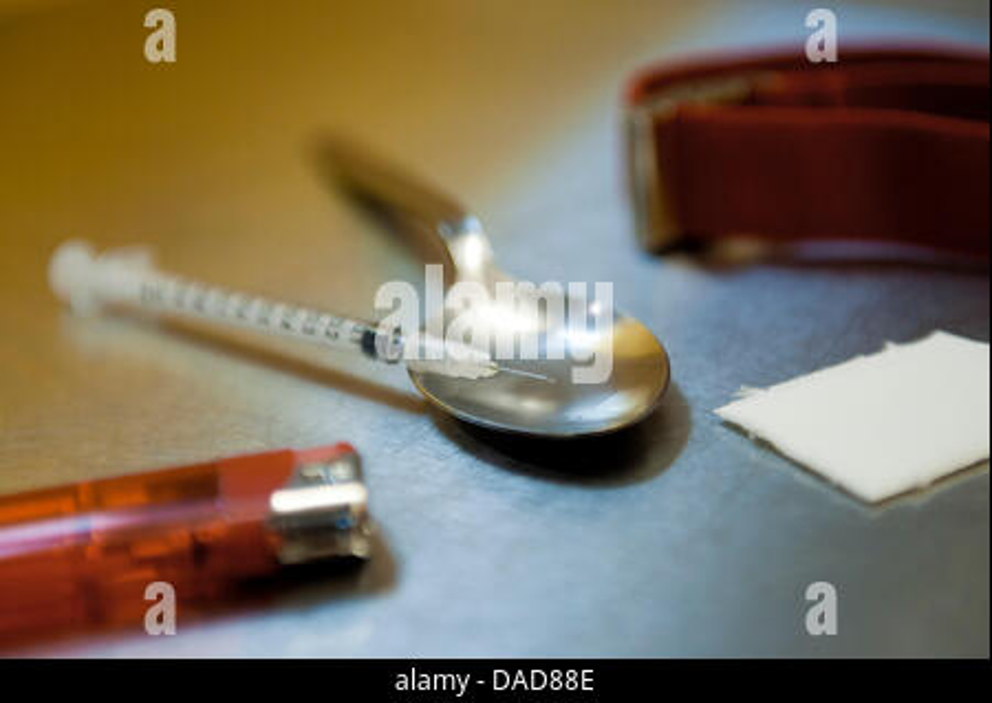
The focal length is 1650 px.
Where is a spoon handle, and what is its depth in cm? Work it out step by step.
Position in the image: (393, 188)
Edge pixels: (318, 146), (479, 230)
Apparent size = sqrt((479 - 318)^2 + (230 - 146)^2) = 182 px
True size ≈ 4.4 cm
Distance = focal length * true size / apparent size = 1650 * 4.4 / 182 = 39.9 cm
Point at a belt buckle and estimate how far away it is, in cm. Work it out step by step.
Position in the image: (644, 150)
Edge pixels: (638, 239), (704, 78)
Apparent size = sqrt((704 - 638)^2 + (239 - 78)^2) = 174 px
True size ≈ 4.0 cm
Distance = focal length * true size / apparent size = 1650 * 4.0 / 174 = 37.9 cm
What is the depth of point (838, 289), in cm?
35.4
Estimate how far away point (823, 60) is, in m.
0.411
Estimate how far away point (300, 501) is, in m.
0.280
